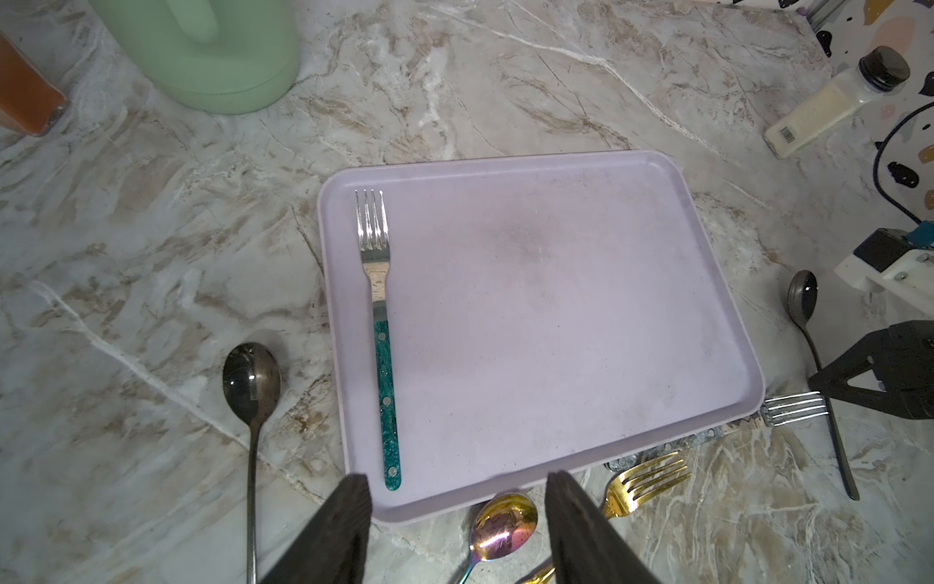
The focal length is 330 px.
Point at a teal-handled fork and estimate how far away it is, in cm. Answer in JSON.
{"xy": [371, 209], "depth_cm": 28.7}
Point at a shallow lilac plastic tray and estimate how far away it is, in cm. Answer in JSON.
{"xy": [572, 349], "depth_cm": 29.0}
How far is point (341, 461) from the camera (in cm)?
23.7
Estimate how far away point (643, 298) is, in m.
0.318
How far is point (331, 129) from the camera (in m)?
0.303
